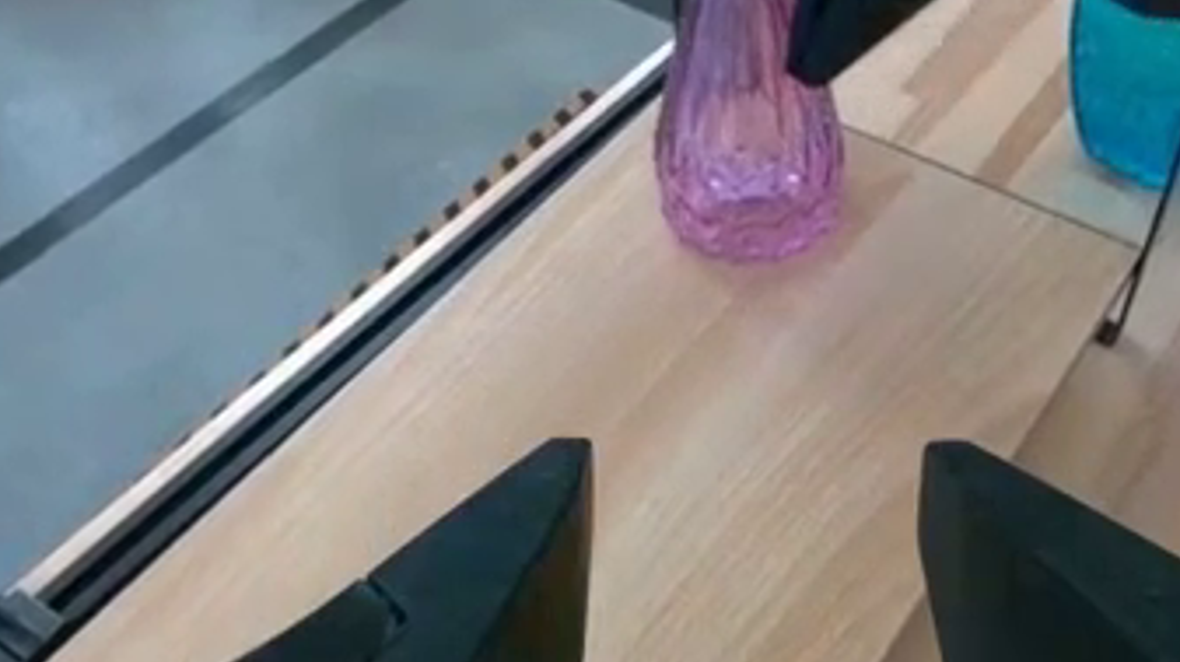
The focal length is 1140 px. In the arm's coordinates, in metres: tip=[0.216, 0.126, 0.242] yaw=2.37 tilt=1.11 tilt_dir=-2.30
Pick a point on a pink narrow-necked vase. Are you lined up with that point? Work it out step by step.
Pink narrow-necked vase: at (744, 71)
Going straight down, the gripper lands: below the image
Gap right in the image ≈ 0.004 m
Gap up in the image ≈ 0.260 m
Image right, in the arm's axes = (cos(yaw), sin(yaw)) = (cos(2.37), sin(2.37)) = (-0.717, 0.697)
Image up, in the arm's axes = (-sin(yaw), cos(yaw)) = (-0.697, -0.717)
Move = gap right × image right + gap up × image up = 0.004 × (-0.717, 0.697) + 0.260 × (-0.697, -0.717) = (-0.184, -0.184) m
Target = tip + move = (0.216, 0.126) + (-0.184, -0.184) = (0.032, -0.058) m
Length of the move = √((-0.184)² + (-0.184)²) = 0.260 m
Lined up (within 0.02 m)? 0.260 ≥ 0.02, so no
